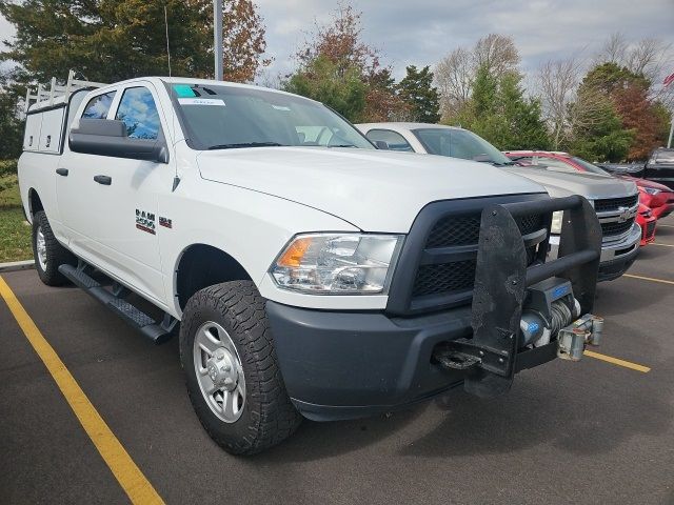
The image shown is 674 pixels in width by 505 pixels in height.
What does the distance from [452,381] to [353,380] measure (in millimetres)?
473

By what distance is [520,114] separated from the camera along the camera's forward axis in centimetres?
2633

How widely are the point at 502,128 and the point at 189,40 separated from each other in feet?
53.9

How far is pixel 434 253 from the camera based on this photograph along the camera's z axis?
2125 mm

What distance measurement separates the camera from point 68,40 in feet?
57.6

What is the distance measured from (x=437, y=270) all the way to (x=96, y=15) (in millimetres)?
19981

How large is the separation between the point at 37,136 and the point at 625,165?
58.2ft

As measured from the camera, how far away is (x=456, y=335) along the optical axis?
6.97 feet

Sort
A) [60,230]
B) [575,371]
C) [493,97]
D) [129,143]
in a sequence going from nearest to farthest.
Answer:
[129,143] < [575,371] < [60,230] < [493,97]

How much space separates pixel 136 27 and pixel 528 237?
17.6 meters

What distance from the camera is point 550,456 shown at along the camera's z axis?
107 inches

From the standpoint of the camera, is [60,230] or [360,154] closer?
[360,154]

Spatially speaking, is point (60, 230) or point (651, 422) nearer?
point (651, 422)

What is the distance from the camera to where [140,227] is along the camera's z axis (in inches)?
125

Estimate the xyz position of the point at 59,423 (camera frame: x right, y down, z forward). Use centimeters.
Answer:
(-158, 97, 288)

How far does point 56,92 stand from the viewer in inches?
269

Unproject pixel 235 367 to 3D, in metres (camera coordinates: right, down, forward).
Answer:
(-0.49, 0.56, 2.44)

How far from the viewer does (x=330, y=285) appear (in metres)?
2.04

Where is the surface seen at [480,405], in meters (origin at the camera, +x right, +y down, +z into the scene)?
(0.92, 0.98, 3.24)

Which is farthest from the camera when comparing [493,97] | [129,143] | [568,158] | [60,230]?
[493,97]

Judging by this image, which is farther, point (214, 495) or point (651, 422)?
point (651, 422)

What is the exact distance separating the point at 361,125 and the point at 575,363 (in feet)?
14.1

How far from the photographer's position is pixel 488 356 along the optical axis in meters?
2.11
